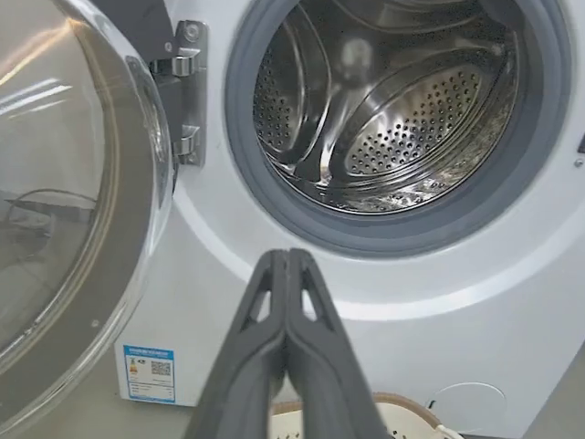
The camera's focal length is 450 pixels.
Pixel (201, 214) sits 0.50 m from the camera.
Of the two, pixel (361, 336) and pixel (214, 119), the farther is pixel (361, 336).
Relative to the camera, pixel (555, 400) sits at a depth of 0.77 m.
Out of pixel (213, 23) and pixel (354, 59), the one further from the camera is pixel (354, 59).
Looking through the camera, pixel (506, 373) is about 0.59 m away.
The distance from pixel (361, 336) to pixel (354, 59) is 0.49 m.
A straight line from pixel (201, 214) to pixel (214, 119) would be 0.11 m long.
